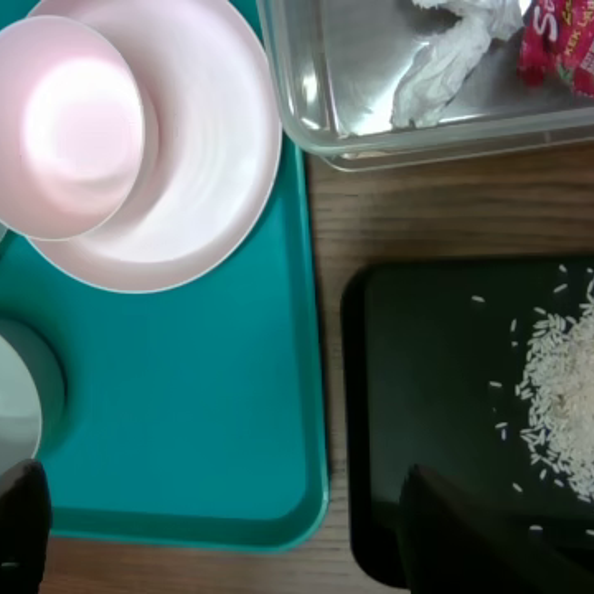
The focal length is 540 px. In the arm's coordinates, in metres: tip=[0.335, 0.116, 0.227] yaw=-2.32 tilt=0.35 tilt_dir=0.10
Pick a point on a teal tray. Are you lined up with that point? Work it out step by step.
Teal tray: pixel (183, 461)
Where the gripper would land: (329, 278)
Offset right in the image ≈ -0.092 m
Offset up in the image ≈ -0.132 m
Image right, in the arm's axes = (cos(yaw), sin(yaw)) = (cos(-2.32), sin(-2.32)) = (-0.681, -0.732)
Image up, in the arm's axes = (-sin(yaw), cos(yaw)) = (0.732, -0.681)
Move = offset right × image right + offset up × image up = -0.092 × (-0.681, -0.732) + (-0.132) × (0.732, -0.681) = (-0.034, 0.157) m
Goal = tip + move = (0.335, 0.116) + (-0.034, 0.157) = (0.301, 0.273) m
Distance to move = √((-0.034)² + 0.157²) = 0.161 m
Lined up (within 0.02 m)? 0.161 ≥ 0.02, so no
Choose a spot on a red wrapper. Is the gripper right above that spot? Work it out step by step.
Red wrapper: pixel (586, 35)
Where the gripper would land: (329, 278)
Offset right in the image ≈ 0.108 m
Offset up in the image ≈ 0.118 m
Image right, in the arm's axes = (cos(yaw), sin(yaw)) = (cos(-2.32), sin(-2.32)) = (-0.681, -0.732)
Image up, in the arm's axes = (-sin(yaw), cos(yaw)) = (0.732, -0.681)
Move = offset right × image right + offset up × image up = 0.108 × (-0.681, -0.732) + 0.118 × (0.732, -0.681) = (0.013, -0.159) m
Goal = tip + move = (0.335, 0.116) + (0.013, -0.159) = (0.348, -0.043) m
Distance to move = √(0.013² + (-0.159)²) = 0.160 m
Lined up (within 0.02 m)? 0.160 ≥ 0.02, so no
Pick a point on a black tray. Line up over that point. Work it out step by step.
Black tray: pixel (429, 352)
Where the gripper would land: (329, 278)
Offset right in the image ≈ 0.059 m
Offset up in the image ≈ -0.040 m
Image right, in the arm's axes = (cos(yaw), sin(yaw)) = (cos(-2.32), sin(-2.32)) = (-0.681, -0.732)
Image up, in the arm's axes = (-sin(yaw), cos(yaw)) = (0.732, -0.681)
Move = offset right × image right + offset up × image up = 0.059 × (-0.681, -0.732) + (-0.040) × (0.732, -0.681) = (-0.069, -0.016) m
Goal = tip + move = (0.335, 0.116) + (-0.069, -0.016) = (0.266, 0.100) m
Distance to move = √((-0.069)² + (-0.016)²) = 0.071 m
Lined up to begin with (within 0.02 m)? 0.071 ≥ 0.02, so no
